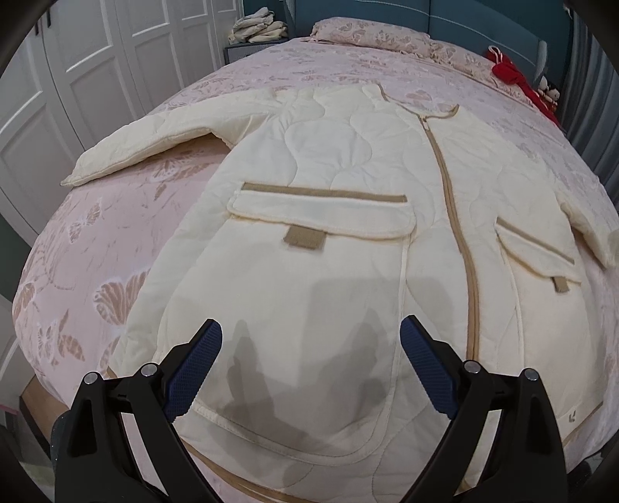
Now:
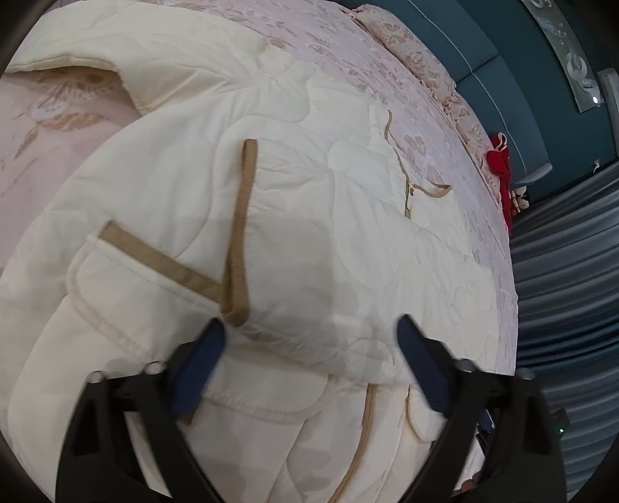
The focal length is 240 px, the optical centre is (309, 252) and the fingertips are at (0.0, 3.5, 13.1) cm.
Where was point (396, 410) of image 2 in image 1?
[493, 247]
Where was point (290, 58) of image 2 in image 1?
[294, 91]
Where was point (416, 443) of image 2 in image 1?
[536, 279]
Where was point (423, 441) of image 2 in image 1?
[542, 276]
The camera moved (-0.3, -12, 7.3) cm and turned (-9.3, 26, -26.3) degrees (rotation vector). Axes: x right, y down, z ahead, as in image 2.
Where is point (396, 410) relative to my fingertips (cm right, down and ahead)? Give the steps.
In image 1: (493, 247)
Lens distortion: too large to triangulate
Depth by eye: about 16.4 cm
Right of the camera: about 7.5 cm
Down from the camera: about 13.7 cm
Offset = (right, down, depth) - fingertips = (7.5, 13.7, 16.4) - (0.0, 3.5, 13.1) = (7.5, 10.2, 3.3) cm
Would closing now pinch that exact spot? no
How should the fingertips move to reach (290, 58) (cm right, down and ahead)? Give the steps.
In image 1: (294, 91)
Lens distortion: too large to triangulate
Depth by eye: about 20.6 cm
Right of the camera: about -2.2 cm
Down from the camera: about -22.1 cm
Offset = (right, down, depth) - fingertips = (-2.2, -22.1, 20.6) - (0.0, 3.5, 13.1) = (-2.2, -25.6, 7.5) cm
Would closing now pinch that exact spot? no
